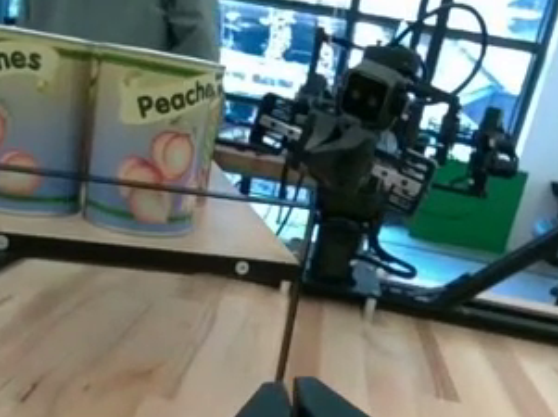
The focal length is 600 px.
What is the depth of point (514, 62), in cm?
359.3
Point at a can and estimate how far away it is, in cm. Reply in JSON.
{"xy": [30, 65], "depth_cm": 31.5}
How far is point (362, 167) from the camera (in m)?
0.55
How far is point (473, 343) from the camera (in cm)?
68.6
